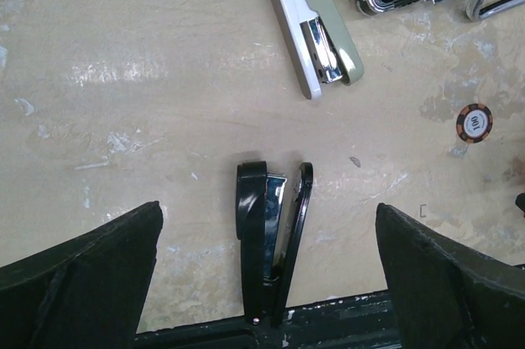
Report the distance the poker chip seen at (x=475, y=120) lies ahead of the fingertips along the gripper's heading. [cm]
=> Around 17.8 centimetres to go.
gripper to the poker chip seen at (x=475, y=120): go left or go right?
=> Going by the photo, right.
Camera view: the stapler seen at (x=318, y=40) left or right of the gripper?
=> Right!
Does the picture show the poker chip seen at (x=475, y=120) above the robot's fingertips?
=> Yes.
